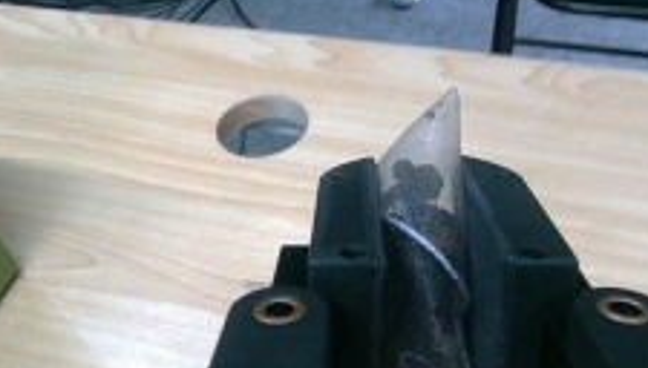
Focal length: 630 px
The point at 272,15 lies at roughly 153.6 centimeters from the camera.
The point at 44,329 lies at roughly 26.6 centimeters from the camera.
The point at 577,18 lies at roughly 136.3 centimeters from the camera.
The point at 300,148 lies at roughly 32.5 centimeters from the camera.
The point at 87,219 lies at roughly 30.7 centimeters from the camera.
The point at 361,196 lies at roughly 9.3 centimeters from the camera.
